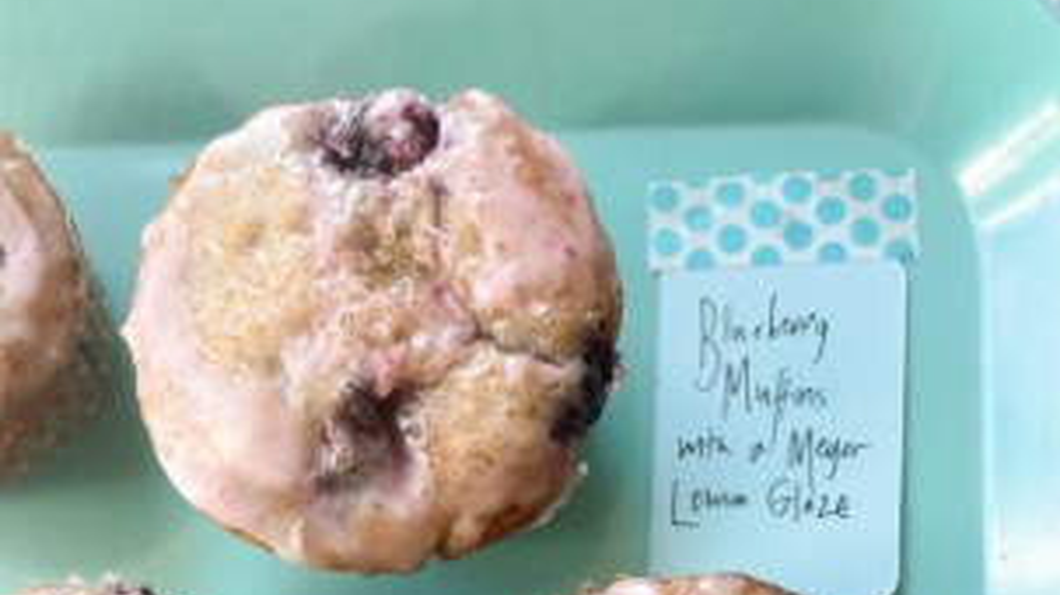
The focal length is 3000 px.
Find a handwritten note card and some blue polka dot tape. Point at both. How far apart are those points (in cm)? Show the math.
Handwritten note card: pixel (781, 425), depth ≈ 47.0 cm
Blue polka dot tape: pixel (781, 218), depth ≈ 47.8 cm
Gap in the image plane ≈ 3.3 cm
Depth gap = 47.8 − 47.0 = 0.8 cm
Total distance = √(gap in the image plane² + depth gap²) = √(3.3² + 0.8²) = 3.4 cm
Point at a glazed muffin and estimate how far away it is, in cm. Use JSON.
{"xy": [376, 327], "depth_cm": 43.3}
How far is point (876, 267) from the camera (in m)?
0.475
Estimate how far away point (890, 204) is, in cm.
47.8
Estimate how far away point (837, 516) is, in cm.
46.8
